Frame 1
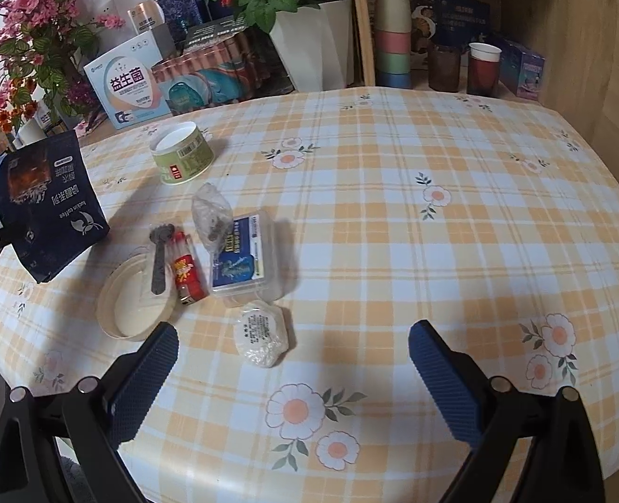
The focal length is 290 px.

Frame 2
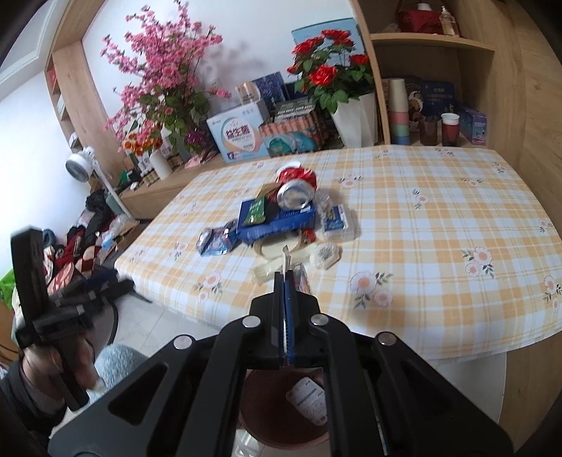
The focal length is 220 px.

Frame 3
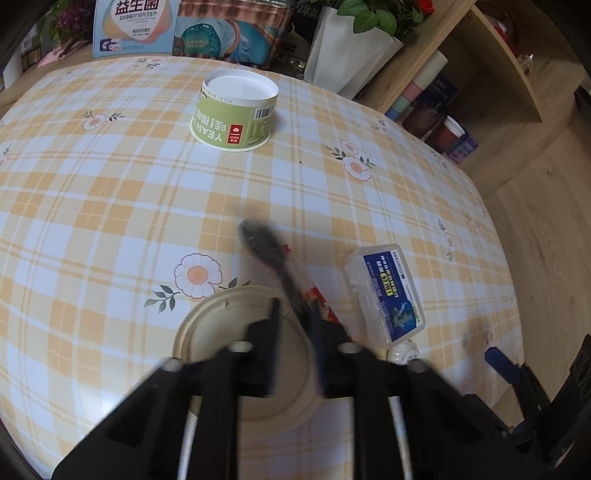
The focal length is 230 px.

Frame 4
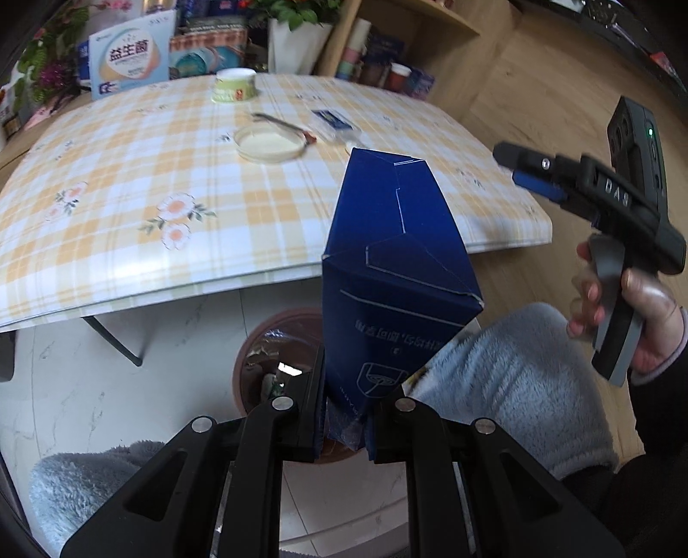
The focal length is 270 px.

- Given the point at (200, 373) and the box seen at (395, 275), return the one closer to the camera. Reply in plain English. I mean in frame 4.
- Looking at the point at (200, 373) and the box seen at (395, 275), what sits nearer the lens is the box seen at (395, 275).
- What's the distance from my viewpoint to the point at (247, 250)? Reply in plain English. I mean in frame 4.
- The camera sees the point at (247, 250) at a depth of 8.6 inches.
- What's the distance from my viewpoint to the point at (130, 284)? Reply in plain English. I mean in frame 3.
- The point at (130, 284) sits 4.5 inches from the camera.
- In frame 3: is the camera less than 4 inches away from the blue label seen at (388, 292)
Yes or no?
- No
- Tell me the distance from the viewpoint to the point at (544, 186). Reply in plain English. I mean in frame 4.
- The distance from the camera to the point at (544, 186) is 7.4 inches.
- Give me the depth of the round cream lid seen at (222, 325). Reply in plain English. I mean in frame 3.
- Looking through the camera, the round cream lid seen at (222, 325) is about 5.0 inches away.
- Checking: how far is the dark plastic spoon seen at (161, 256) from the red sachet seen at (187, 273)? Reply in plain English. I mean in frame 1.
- In the real scene, the dark plastic spoon seen at (161, 256) and the red sachet seen at (187, 273) are separated by 1.3 inches, point to point.
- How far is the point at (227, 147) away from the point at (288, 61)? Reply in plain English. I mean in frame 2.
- As the crow flies, the point at (227, 147) to the point at (288, 61) is 20.3 inches.
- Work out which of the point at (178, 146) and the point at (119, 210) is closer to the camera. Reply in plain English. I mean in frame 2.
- Between the point at (119, 210) and the point at (178, 146), the nearer to the camera turns out to be the point at (178, 146).
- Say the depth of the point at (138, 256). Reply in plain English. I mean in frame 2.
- The picture puts the point at (138, 256) at a depth of 21.5 inches.
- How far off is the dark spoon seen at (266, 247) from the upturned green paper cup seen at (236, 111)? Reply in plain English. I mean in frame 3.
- The actual distance between the upturned green paper cup seen at (236, 111) and the dark spoon seen at (266, 247) is close to 4.6 inches.
